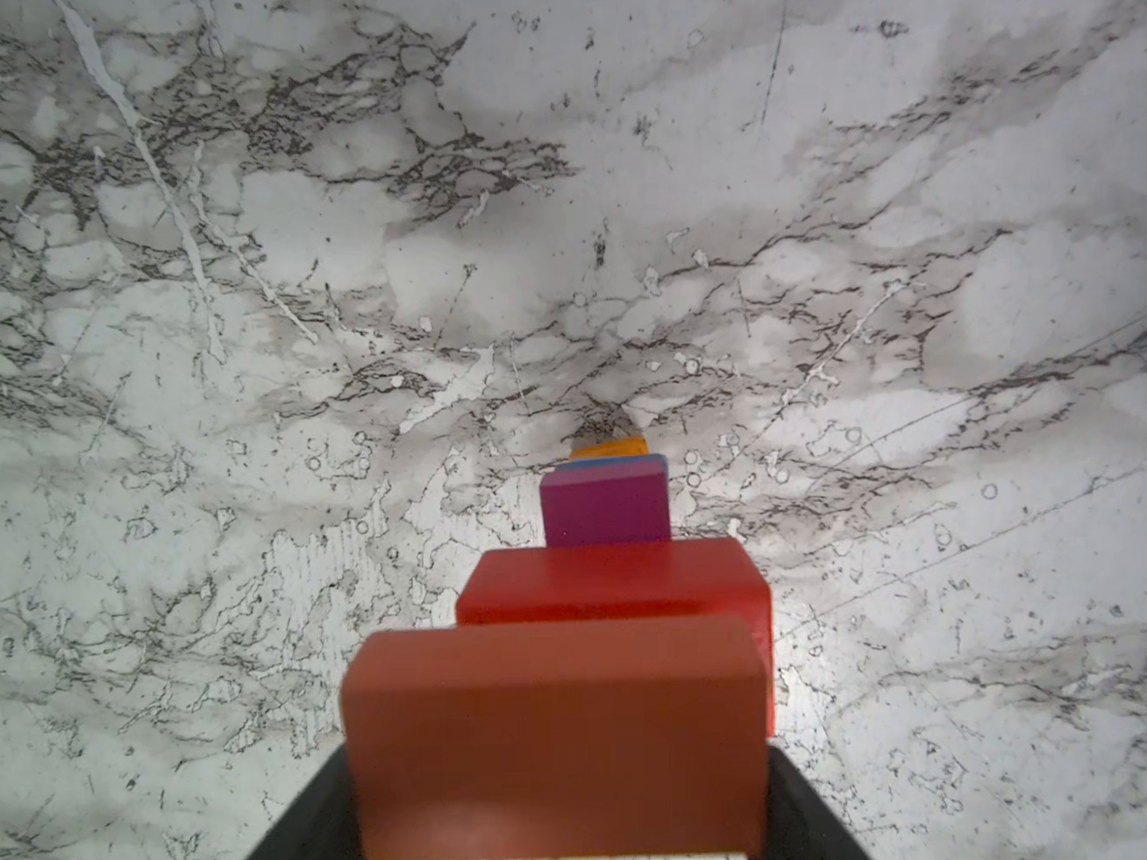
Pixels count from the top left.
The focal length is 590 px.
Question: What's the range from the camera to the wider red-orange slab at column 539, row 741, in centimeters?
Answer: 8 centimeters

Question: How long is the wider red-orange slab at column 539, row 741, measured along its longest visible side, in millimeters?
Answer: 59 millimeters

